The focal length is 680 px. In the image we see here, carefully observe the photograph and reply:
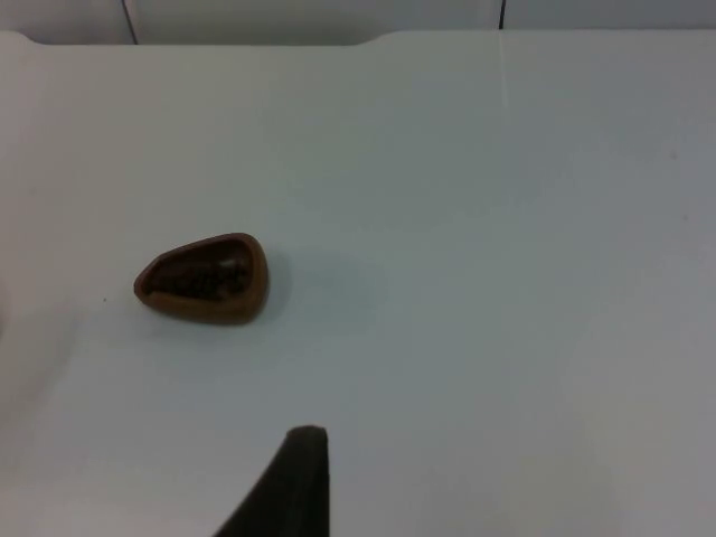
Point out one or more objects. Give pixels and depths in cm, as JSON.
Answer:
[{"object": "cup", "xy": [205, 278], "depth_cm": 50.8}]

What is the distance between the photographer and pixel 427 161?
0.590 m

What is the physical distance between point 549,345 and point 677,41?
41.2 centimetres

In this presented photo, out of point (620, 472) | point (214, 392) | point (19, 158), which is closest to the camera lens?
point (620, 472)

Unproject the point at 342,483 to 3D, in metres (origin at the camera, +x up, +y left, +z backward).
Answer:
(-0.117, 0.008, -0.406)

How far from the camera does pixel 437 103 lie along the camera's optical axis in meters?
0.643

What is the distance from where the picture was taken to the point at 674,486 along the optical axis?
0.398 metres

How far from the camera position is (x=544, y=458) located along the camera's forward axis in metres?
0.411

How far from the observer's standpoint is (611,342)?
0.462 meters

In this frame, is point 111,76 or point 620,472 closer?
point 620,472

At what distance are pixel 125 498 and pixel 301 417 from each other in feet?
0.371

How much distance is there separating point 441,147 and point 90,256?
0.307 m

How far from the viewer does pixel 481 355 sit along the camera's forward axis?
460mm

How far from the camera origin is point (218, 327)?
485 mm

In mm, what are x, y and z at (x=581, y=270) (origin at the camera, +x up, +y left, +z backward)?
(13, -165, -505)

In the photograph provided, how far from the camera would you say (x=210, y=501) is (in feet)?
1.323

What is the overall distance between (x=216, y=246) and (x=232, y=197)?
78 mm

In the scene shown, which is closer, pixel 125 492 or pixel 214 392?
pixel 125 492
